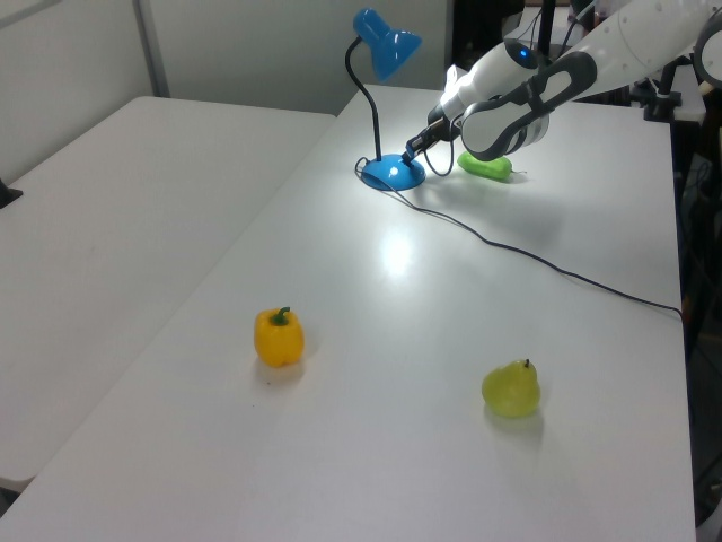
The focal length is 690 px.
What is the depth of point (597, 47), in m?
1.039
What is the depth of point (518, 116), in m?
1.121
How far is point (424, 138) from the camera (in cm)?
137.2
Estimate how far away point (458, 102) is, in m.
1.276
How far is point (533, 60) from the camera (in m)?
1.206
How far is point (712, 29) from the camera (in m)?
0.899
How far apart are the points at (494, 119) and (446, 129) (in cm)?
20.1
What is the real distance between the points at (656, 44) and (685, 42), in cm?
3.9
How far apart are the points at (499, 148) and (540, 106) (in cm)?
10.3
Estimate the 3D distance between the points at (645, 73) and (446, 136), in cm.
40.4
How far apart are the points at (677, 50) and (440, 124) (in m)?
0.455
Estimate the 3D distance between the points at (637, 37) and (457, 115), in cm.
37.0
